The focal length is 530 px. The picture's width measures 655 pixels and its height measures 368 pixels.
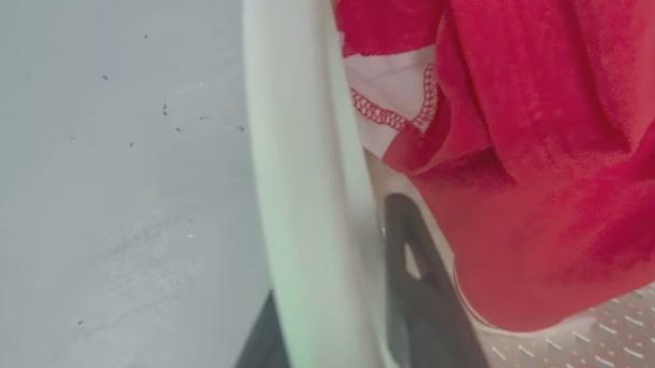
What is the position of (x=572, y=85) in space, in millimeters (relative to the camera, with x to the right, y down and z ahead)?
(75, -30, 155)

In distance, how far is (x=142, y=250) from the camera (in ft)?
0.841

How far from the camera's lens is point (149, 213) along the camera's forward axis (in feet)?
0.833

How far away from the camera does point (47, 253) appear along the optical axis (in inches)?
10.08

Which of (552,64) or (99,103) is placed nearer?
(552,64)

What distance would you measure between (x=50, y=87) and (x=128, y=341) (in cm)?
12.2

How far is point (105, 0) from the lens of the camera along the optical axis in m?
0.237

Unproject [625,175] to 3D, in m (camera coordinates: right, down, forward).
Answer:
(0.100, -0.003, 0.169)

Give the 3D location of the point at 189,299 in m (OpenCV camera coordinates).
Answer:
(-0.065, 0.055, 0.260)

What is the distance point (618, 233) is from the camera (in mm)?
177

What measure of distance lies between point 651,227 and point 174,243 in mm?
201

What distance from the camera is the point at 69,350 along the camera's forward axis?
262 mm

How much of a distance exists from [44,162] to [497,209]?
0.654ft

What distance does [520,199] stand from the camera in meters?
0.176

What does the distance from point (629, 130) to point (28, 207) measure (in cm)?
24.9

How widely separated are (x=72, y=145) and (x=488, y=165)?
18.3 cm

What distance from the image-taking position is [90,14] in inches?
9.38

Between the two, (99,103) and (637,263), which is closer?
(637,263)

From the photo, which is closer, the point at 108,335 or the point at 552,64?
the point at 552,64

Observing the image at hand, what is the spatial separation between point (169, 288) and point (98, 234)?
41 millimetres

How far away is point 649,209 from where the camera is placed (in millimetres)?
173
